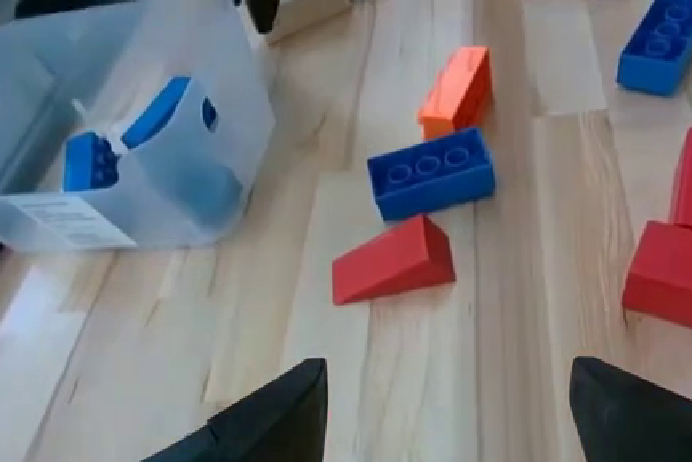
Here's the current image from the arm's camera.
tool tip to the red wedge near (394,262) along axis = 5.9 in.
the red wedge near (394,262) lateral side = Left.
